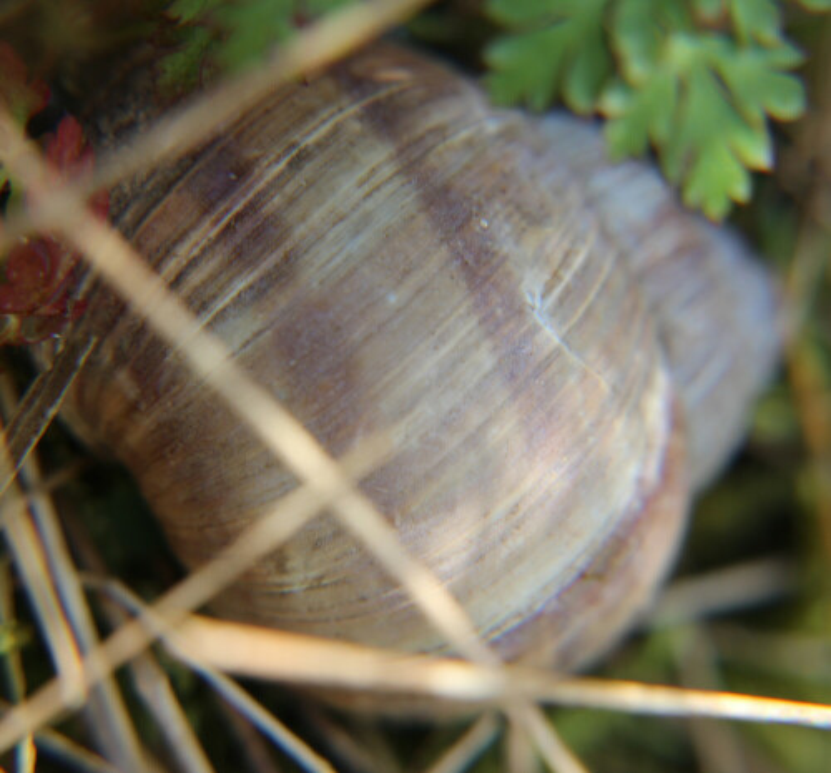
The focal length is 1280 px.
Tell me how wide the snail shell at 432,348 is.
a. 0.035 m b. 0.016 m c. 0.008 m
a. 0.035 m
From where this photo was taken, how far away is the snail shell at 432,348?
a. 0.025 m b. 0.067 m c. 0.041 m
b. 0.067 m
